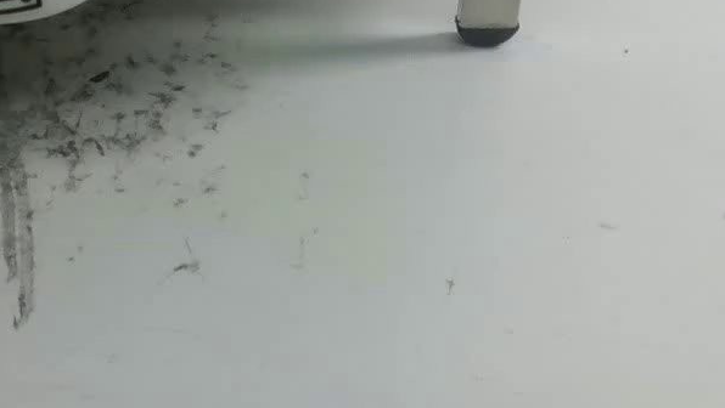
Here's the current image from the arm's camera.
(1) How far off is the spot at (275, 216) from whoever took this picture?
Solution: 33.0 cm
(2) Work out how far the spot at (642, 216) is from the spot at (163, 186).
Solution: 14.3 cm
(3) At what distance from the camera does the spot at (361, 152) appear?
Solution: 35.2 cm
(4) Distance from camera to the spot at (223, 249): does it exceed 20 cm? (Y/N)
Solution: Y
